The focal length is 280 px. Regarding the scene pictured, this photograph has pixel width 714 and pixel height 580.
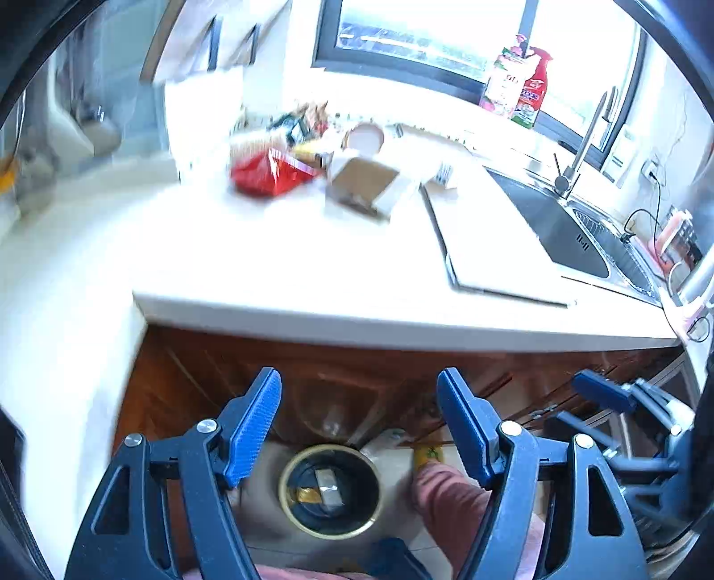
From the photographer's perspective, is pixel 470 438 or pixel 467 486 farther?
pixel 467 486

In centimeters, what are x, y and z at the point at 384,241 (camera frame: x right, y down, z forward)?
(2.7, -5.6, 24.8)

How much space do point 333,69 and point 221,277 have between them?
2.155 feet

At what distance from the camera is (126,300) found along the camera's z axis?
164 millimetres

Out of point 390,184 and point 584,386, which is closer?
point 584,386

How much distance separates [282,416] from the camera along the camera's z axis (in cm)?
44.3

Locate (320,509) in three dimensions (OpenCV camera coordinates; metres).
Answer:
(-0.101, 0.607, 0.633)

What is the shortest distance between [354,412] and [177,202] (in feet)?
1.216

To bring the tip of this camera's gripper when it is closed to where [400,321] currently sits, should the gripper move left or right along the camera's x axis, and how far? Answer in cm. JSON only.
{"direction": "right", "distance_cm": 3.3}

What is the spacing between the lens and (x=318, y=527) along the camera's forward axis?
0.517 metres

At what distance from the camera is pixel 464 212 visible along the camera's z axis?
0.301m

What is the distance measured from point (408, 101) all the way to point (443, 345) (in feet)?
1.896

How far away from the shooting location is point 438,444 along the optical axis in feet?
2.452

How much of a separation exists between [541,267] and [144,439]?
0.355m

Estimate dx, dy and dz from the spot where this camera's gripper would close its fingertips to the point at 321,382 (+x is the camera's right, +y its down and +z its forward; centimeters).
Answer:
(-3.8, 5.6, 17.3)

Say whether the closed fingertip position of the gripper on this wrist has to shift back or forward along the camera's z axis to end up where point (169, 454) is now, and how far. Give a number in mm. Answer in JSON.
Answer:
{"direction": "back", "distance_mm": 72}

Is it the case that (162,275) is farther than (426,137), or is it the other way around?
(426,137)

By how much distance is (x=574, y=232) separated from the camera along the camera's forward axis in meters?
0.486

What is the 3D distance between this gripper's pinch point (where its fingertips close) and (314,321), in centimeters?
7.2

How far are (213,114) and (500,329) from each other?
497 millimetres

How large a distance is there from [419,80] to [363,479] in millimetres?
1083

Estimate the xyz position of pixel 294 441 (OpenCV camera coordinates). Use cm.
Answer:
(-15.5, 35.7, 63.1)

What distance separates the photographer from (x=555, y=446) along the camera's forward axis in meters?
0.057

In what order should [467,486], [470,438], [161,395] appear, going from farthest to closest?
1. [467,486]
2. [161,395]
3. [470,438]

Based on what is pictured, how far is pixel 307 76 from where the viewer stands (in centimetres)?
45.2

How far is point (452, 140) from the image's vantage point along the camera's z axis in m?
0.549

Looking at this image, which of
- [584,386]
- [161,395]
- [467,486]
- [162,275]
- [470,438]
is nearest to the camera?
[470,438]
